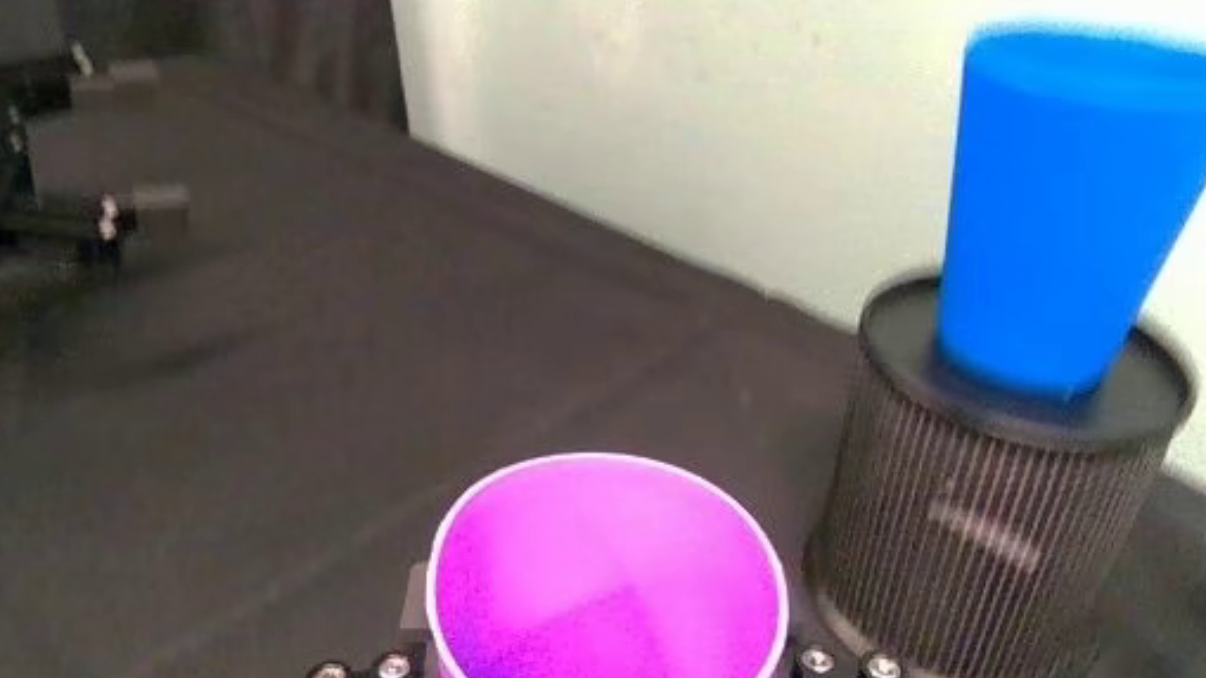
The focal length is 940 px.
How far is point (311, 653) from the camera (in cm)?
28.5
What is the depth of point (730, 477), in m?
0.353
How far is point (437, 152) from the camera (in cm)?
63.7
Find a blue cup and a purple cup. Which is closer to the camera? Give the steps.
Blue cup: pixel (1091, 131), depth ≈ 20.2 cm
Purple cup: pixel (607, 596), depth ≈ 16.4 cm
Depths: 16.4 < 20.2
Answer: purple cup
